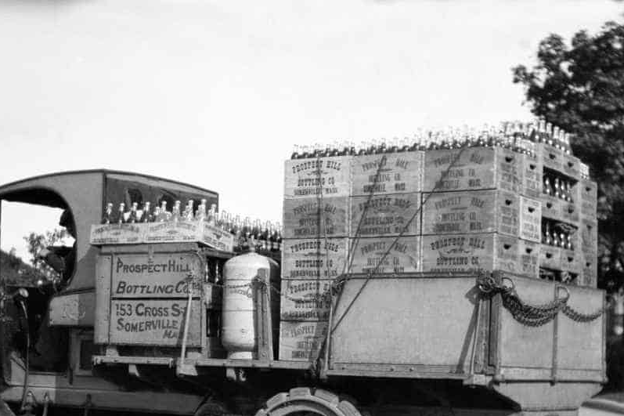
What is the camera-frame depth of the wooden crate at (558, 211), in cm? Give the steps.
Edges: (541, 205), (579, 215)
Actual span across the view ≈ 29.8 cm
Span in pixels = √((579 − 541)² + (215 − 205)²) = 39 px
Focal length ≈ 1100 px
Depth = focal length × actual span ÷ span in pixels = 1100 × 29.8 ÷ 39 = 840.5 cm
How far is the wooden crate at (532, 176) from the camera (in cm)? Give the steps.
Edges: (531, 156), (530, 197)
Actual span across the view ≈ 30.1 cm
Span in pixels = √((531 − 530)² + (197 − 156)²) = 41 px
Depth = focal length × actual span ÷ span in pixels = 1100 × 30.1 ÷ 41 = 807.6 cm
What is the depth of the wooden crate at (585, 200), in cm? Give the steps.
Edges: (586, 179), (586, 220)
Actual span across the view ≈ 33.1 cm
Span in pixels = 220 − 179 = 41 px
Depth = focal length × actual span ÷ span in pixels = 1100 × 33.1 ÷ 41 = 888.0 cm
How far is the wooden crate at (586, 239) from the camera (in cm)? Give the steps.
Edges: (587, 220), (587, 252)
Actual span across the view ≈ 25.9 cm
Span in pixels = 252 − 220 = 32 px
Depth = focal length × actual span ÷ span in pixels = 1100 × 25.9 ÷ 32 = 890.3 cm
